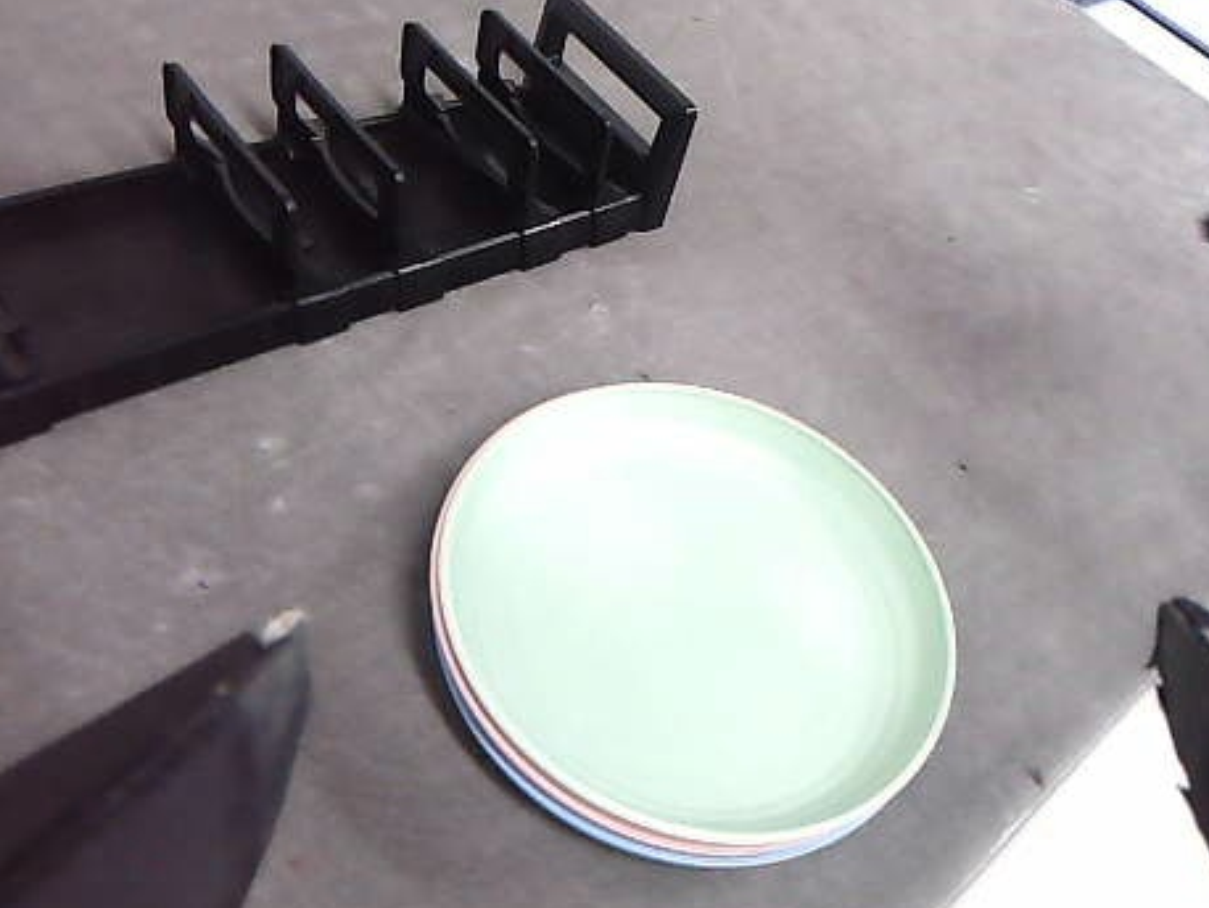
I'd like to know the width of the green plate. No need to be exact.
207 mm
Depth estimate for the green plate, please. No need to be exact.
490 mm
